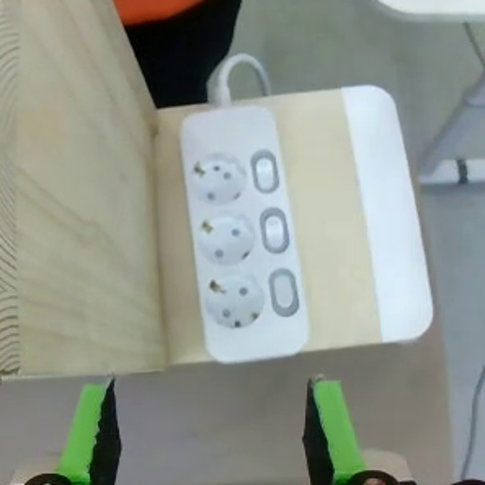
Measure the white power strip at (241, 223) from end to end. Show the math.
Real size: about 17.8 cm
Edges: (225, 107), (260, 358)
Apparent size = sqrt((260 - 225)^2 + (358 - 107)^2) = 253 px
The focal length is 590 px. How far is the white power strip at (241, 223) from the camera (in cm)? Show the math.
Distance from the camera = focal length * real size / apparent size = 590 * 17.8 / 253 = 41.5 cm
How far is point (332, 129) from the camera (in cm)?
44.3
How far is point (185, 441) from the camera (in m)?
0.458
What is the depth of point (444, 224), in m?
1.370
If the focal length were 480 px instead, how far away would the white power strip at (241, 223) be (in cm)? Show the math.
Distance from the camera = focal length * real size / apparent size = 480 * 17.8 / 253 = 33.8 cm
